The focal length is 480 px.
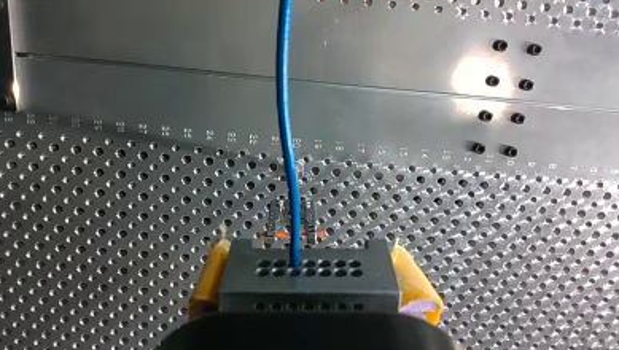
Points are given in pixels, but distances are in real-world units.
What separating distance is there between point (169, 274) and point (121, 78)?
0.192 meters

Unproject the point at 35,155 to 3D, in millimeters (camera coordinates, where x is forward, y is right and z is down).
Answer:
(437, -250, -18)

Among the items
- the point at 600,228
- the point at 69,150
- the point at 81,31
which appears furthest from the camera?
the point at 600,228

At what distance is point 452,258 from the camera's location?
1.563 feet

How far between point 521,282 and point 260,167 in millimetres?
287

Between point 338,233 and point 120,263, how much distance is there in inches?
8.52

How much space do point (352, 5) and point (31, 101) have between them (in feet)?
0.960

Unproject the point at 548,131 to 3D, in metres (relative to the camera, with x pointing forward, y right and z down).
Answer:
(0.444, 0.218, -0.040)

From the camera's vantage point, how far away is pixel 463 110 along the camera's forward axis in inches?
17.20

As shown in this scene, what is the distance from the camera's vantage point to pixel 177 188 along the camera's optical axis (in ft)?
1.489

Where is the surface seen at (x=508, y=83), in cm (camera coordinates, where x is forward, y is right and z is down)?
(43.1, 17.6, -8.1)

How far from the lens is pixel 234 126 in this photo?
0.435 metres

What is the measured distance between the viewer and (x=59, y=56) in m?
0.416

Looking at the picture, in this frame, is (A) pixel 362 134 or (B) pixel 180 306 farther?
(B) pixel 180 306

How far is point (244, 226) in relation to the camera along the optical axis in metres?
0.463

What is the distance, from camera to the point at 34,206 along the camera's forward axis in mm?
450

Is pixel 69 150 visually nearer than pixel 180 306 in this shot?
Yes

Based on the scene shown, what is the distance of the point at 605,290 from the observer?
490mm

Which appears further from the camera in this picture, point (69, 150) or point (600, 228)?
point (600, 228)

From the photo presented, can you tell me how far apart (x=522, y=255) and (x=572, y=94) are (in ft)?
0.520

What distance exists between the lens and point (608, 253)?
0.481 m

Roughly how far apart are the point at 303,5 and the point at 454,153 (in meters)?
0.190

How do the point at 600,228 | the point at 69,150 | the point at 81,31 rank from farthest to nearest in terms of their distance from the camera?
the point at 600,228 → the point at 69,150 → the point at 81,31
